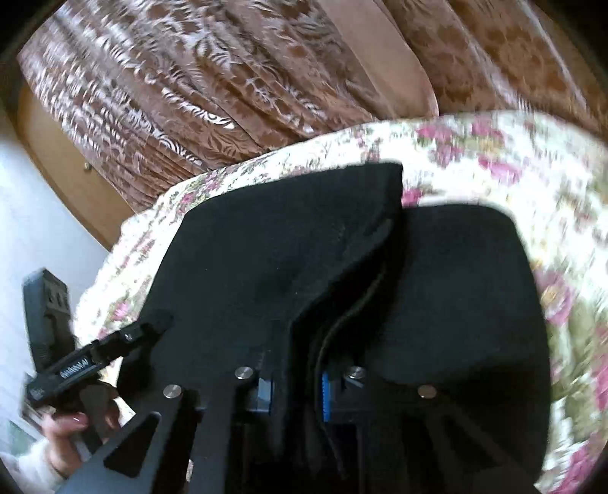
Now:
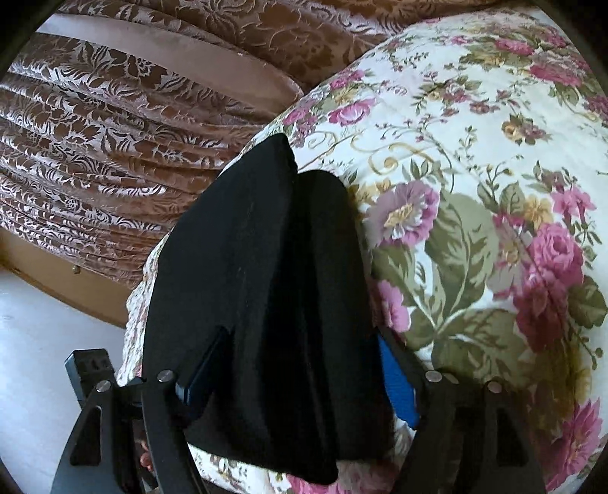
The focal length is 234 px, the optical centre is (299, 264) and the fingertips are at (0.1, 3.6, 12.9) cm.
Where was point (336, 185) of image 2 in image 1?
[512, 230]
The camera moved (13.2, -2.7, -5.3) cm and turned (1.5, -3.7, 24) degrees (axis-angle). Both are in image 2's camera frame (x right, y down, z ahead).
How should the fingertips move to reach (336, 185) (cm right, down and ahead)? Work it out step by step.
In image 1: (512, 230)
Lens distortion: too large to triangulate
Depth by eye ≈ 16.3 cm
Right of the camera ≈ 2.7 cm
Down from the camera ≈ -5.8 cm
From the fingertips = (right, down, depth) − fingertips = (2.7, -5.8, 16.3) − (0.1, 3.6, 12.9) = (2.6, -9.4, 3.4) cm
Between the fingers? no
